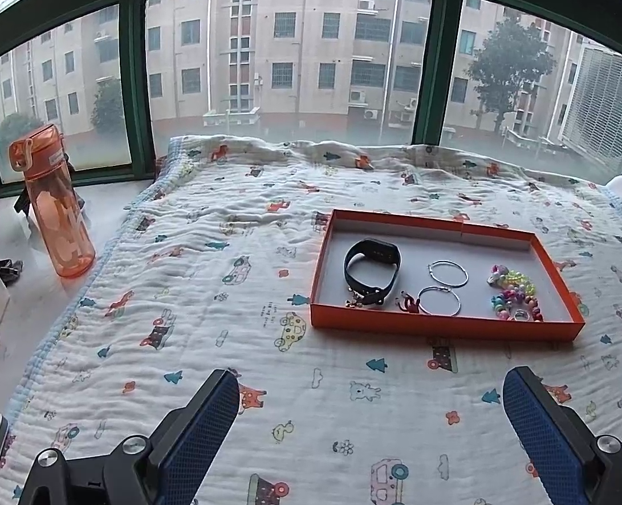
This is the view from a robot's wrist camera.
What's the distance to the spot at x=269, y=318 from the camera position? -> 35 cm.
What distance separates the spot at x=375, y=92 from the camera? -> 63 cm.
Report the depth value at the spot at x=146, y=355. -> 31 cm.
